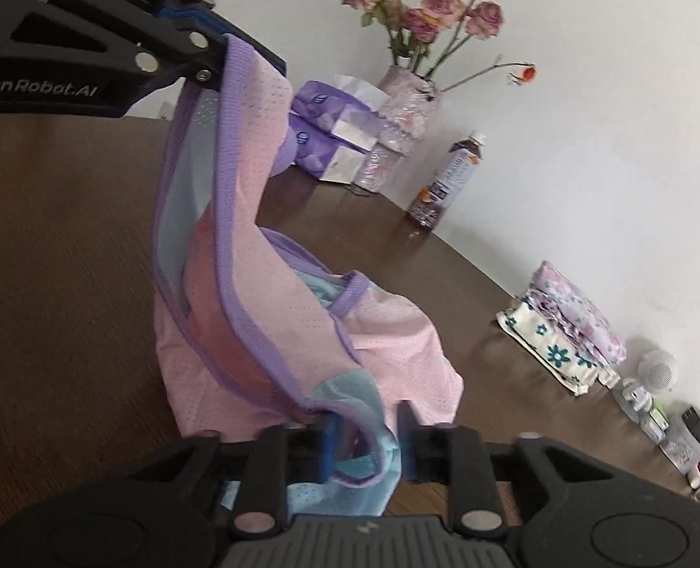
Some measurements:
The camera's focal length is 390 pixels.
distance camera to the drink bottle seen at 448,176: 67 cm
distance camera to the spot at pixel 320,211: 50 cm
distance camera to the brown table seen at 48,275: 18 cm
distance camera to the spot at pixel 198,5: 10 cm
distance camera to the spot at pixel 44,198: 23 cm
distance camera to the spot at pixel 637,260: 57 cm
